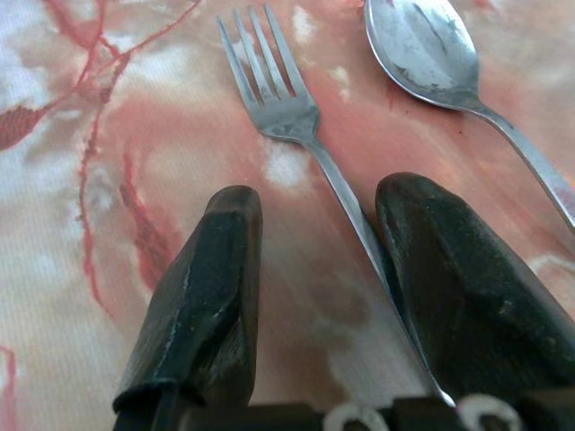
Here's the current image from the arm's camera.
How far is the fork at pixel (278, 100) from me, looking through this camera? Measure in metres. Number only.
0.13
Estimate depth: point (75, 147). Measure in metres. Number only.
0.12
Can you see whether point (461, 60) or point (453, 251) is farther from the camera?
point (461, 60)
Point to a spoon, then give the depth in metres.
(423, 50), 0.12 metres
